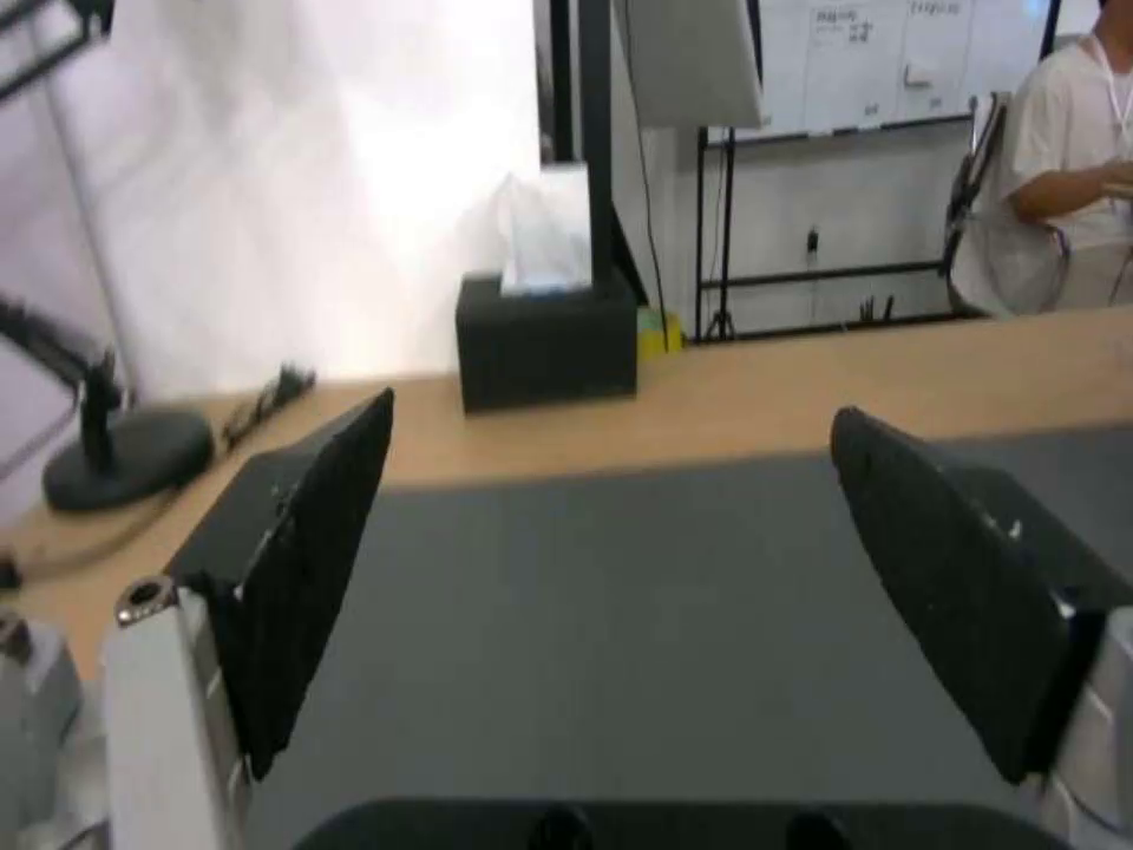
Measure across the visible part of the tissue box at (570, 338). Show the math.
Actual span: about 19.6 cm
Edge pixels: (458, 344), (635, 336)
Span in pixels = sqrt((635 - 458)^2 + (344 - 336)^2) = 177 px
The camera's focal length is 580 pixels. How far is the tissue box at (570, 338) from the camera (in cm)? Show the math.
Distance from the camera = focal length * actual span / span in pixels = 580 * 19.6 / 177 = 64.2 cm
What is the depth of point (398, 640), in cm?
39.5
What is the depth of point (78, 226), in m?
0.651
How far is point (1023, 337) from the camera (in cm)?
73.9
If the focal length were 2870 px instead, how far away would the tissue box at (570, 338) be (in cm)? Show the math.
Distance from the camera = focal length * actual span / span in pixels = 2870 * 19.6 / 177 = 317.8 cm
